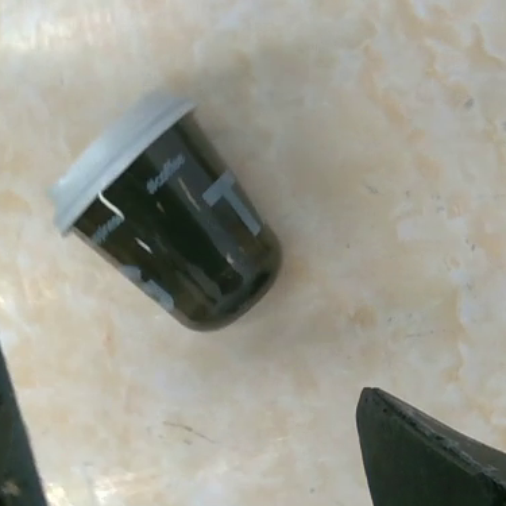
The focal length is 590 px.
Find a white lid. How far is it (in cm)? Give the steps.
Pixel: (145, 122)
Opposite edges: (56, 209), (173, 96)
Span in the image = sqrt((173 - 56)^2 + (209 - 96)^2) = 163 px
True span ≈ 7.2 cm
Depth = focal length * true span / span in the image = 590 * 7.2 / 163 = 26.1 cm
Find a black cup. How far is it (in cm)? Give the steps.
Pixel: (149, 199)
Opposite edges: (98, 139), (258, 298)
Span in the image = sqrt((258 - 98)^2 + (298 - 139)^2) = 226 px
True span ≈ 10.1 cm
Depth = focal length * true span / span in the image = 590 * 10.1 / 226 = 26.4 cm
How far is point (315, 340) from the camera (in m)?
0.334
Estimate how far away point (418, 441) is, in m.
0.111
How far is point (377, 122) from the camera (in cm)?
32.0
